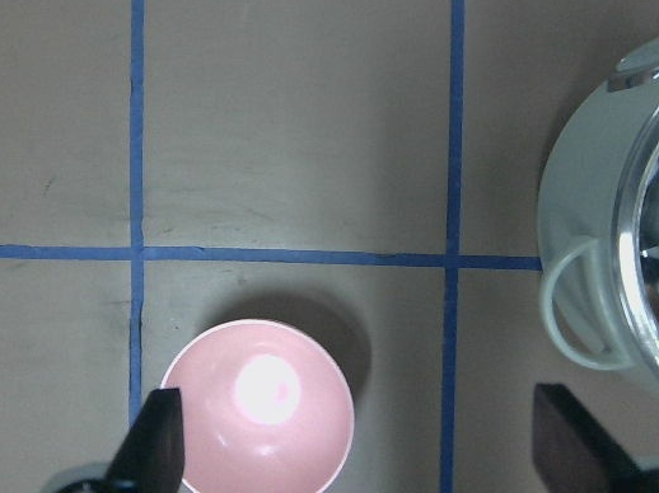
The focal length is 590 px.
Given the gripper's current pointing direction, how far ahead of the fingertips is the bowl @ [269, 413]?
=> Approx. 271 millimeters.
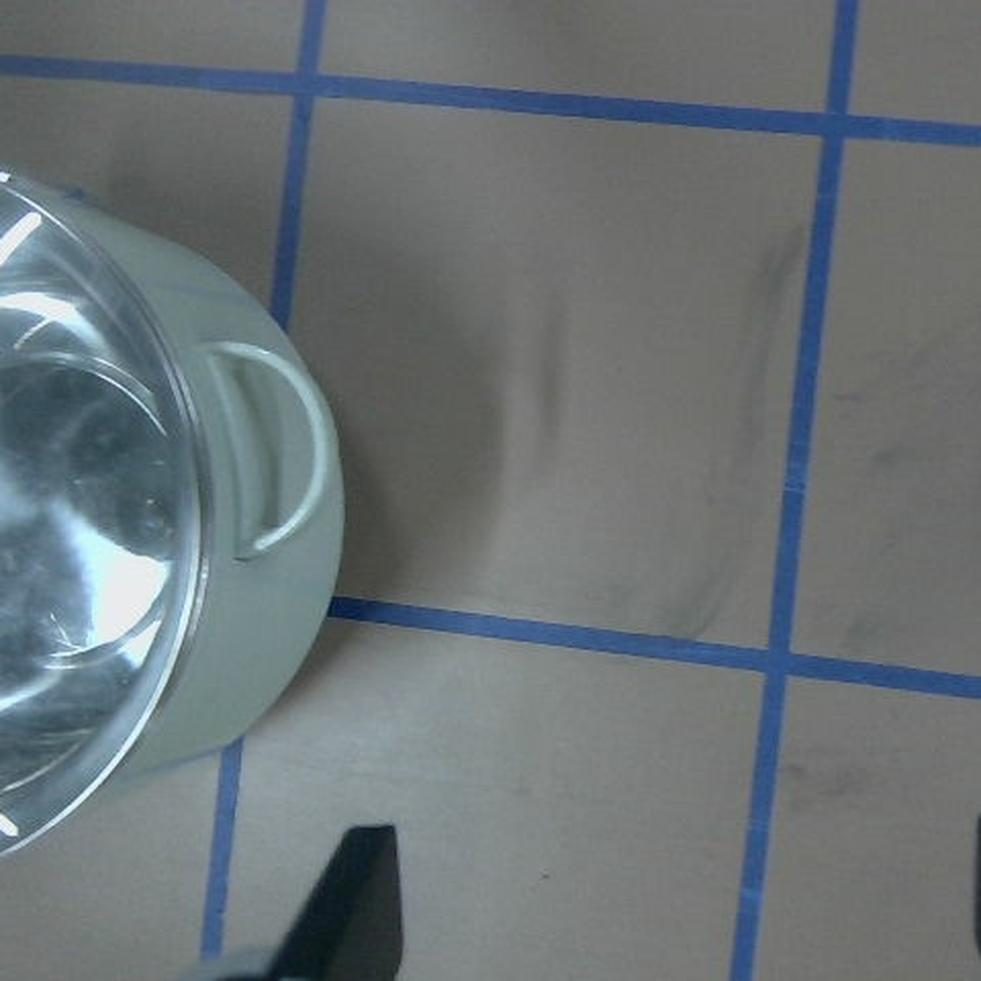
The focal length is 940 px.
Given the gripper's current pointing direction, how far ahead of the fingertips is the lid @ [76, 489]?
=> Approx. 244 millimeters.
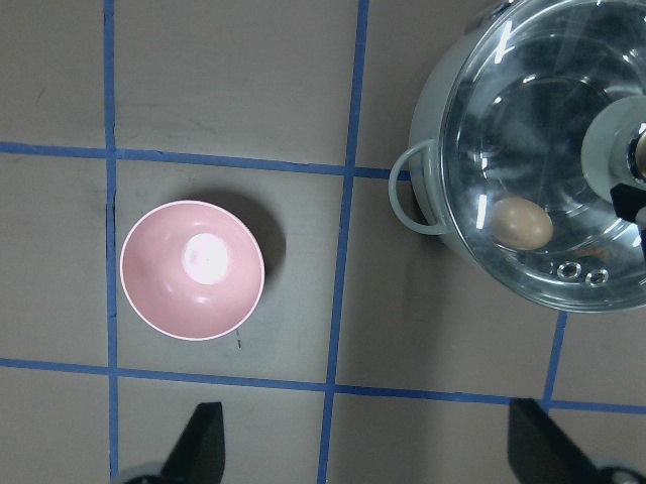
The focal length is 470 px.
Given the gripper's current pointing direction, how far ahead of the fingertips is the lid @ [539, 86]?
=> Approx. 255 millimeters.
